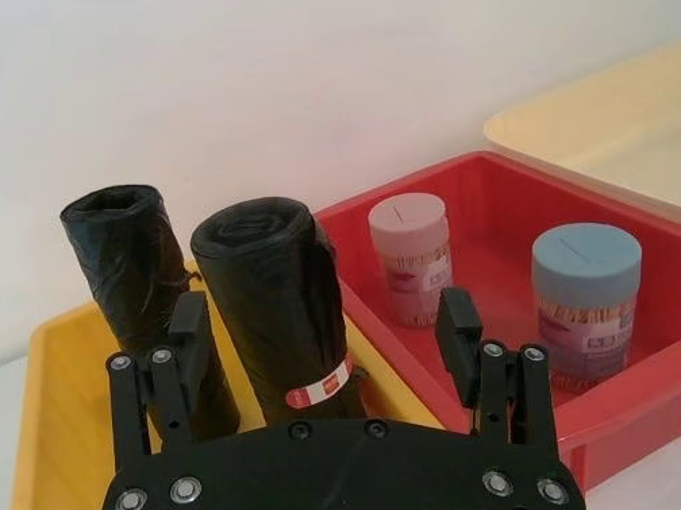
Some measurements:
Tell me if pixel <153, 489> is nearer to the camera than 0.06 meters.
A: No B: Yes
A: No

i need the depth for the plain black roll at <135, 275>
A: 0.151 meters B: 0.252 meters C: 0.090 meters D: 0.054 meters
B: 0.252 meters

Distance of the garbage bag at <284, 288> from camera < 0.4 meters?
A: Yes B: No
A: Yes

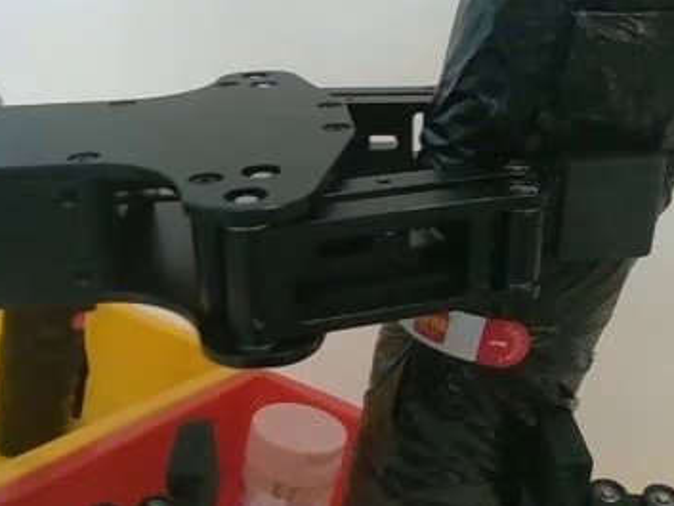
Tell me if the garbage bag at <571, 63> is nearer to the camera than 0.2 meters.
A: No B: Yes
B: Yes

i need the depth for the small red-and-white label at <474, 337>
A: 0.299 meters B: 0.145 meters
B: 0.145 meters

Distance of pixel <39, 398> from camera < 0.3 meters?
A: No B: Yes
A: No

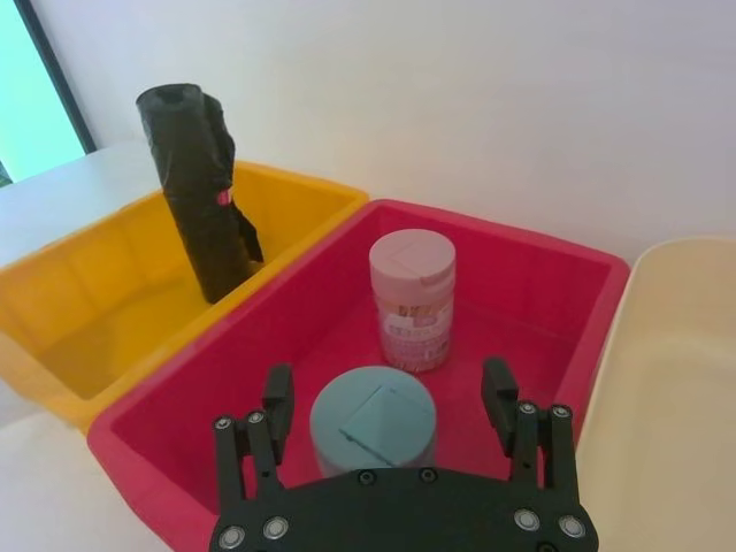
Tell me if pixel <50, 391> is nearer to the camera than 0.1 meters.
A: Yes B: No
B: No

i need the depth for the small red label at <222, 198>
A: 0.312 meters B: 0.150 meters
A: 0.312 meters

Distance of the pink-lidded jar at <413, 293> from camera < 0.4 meters?
A: No B: Yes
B: Yes

